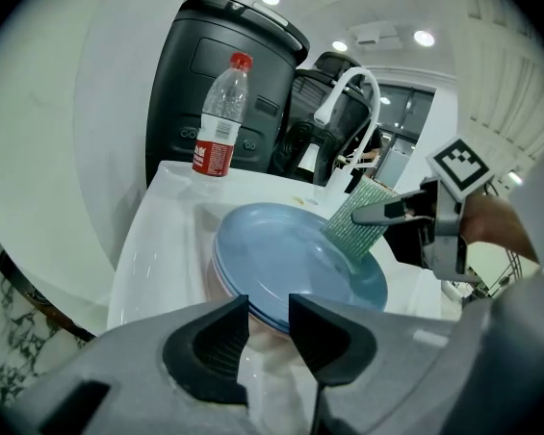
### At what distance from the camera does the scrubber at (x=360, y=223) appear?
I'd say 0.195 m.

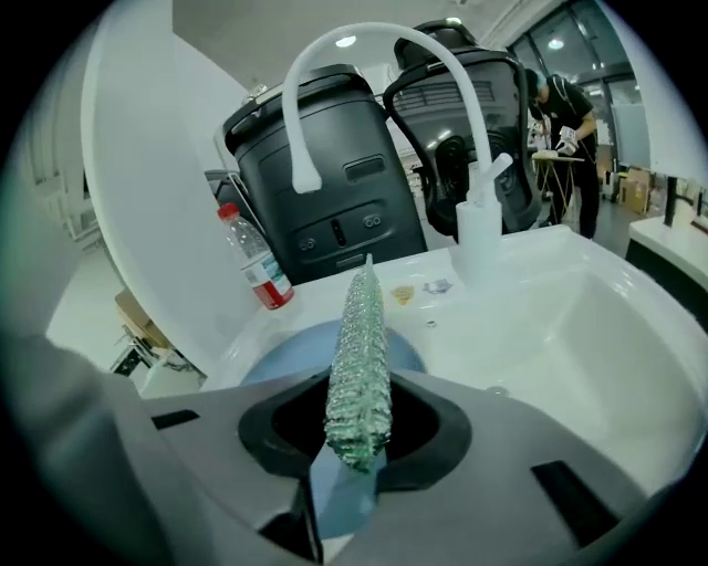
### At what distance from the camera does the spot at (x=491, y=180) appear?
I'd say 0.143 m.

